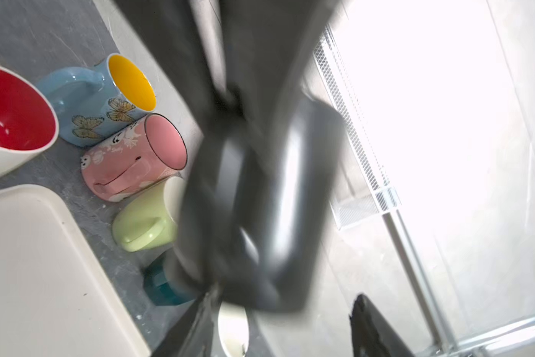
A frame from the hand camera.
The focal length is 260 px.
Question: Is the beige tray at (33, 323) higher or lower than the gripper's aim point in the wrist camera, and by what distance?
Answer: 155 millimetres down

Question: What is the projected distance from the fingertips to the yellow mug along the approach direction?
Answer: ~194 millimetres

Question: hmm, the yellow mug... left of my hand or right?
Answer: left

